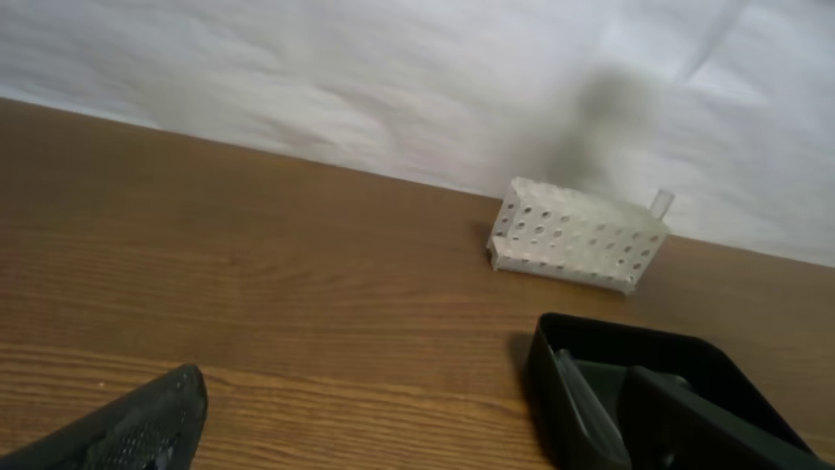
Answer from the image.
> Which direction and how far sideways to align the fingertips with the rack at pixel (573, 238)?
Estimate: 17.7cm to the right.
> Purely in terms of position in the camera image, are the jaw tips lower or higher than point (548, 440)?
In the camera image, the jaw tips appear higher than point (548, 440).
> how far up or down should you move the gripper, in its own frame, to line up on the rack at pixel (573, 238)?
Go 14.2cm down.
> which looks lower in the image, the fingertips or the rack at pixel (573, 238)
In the image, the fingertips appear lower than the rack at pixel (573, 238).
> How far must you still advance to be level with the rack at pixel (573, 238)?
About 36.7cm, forward only.
